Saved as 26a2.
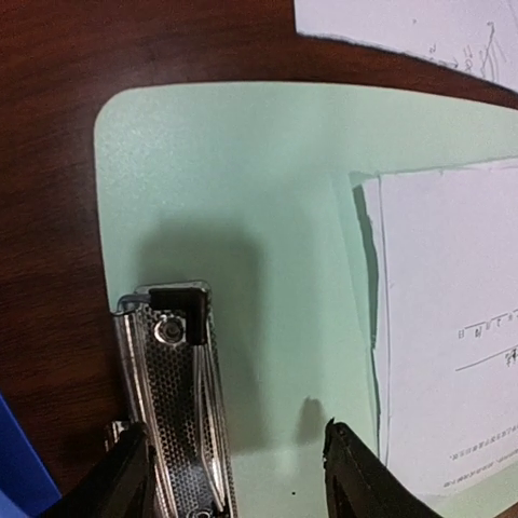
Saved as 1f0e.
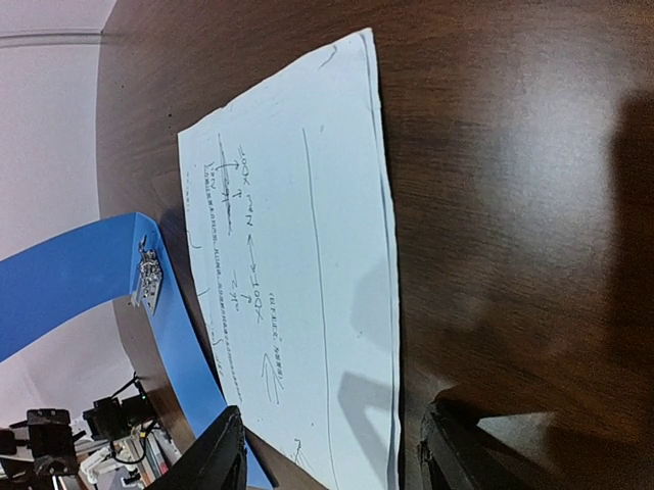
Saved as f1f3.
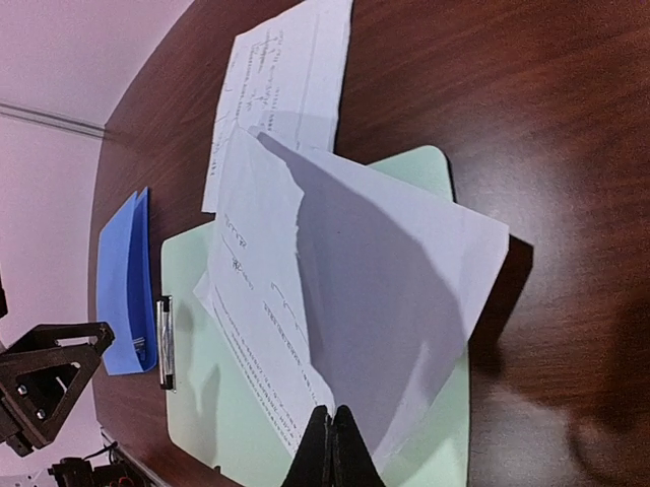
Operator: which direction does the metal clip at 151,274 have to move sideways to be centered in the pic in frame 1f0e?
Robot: Right.
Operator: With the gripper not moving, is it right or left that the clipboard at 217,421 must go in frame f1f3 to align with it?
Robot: Right.
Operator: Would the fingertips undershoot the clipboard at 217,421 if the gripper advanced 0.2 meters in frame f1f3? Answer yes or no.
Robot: No.
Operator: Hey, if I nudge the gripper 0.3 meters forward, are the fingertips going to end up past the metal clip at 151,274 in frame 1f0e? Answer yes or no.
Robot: Yes.
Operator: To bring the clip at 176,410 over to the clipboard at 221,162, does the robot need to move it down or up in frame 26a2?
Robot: Up.
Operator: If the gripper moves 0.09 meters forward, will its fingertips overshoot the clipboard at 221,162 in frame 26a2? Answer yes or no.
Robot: Yes.
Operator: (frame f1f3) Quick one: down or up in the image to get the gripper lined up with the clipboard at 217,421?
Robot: Down.
